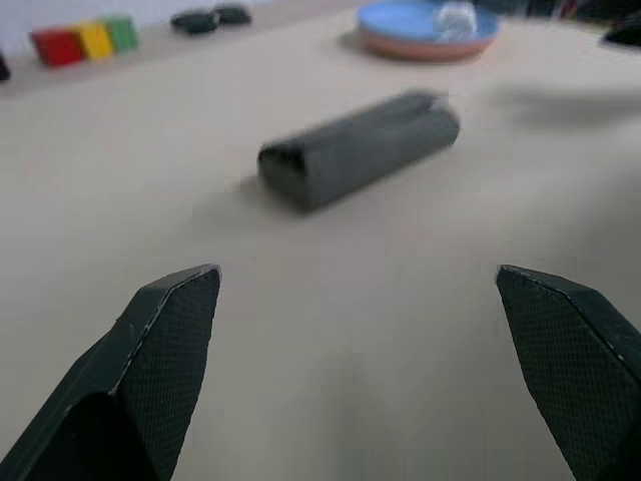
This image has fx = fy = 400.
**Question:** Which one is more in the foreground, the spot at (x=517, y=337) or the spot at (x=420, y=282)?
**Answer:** The spot at (x=517, y=337) is the nearer one.

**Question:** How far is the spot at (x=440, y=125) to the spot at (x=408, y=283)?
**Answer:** Around 0.154 m.

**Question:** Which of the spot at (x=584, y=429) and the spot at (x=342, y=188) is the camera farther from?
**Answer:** Looks like the spot at (x=342, y=188).

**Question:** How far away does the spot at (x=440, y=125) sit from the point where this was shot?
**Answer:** 0.301 m from the camera.

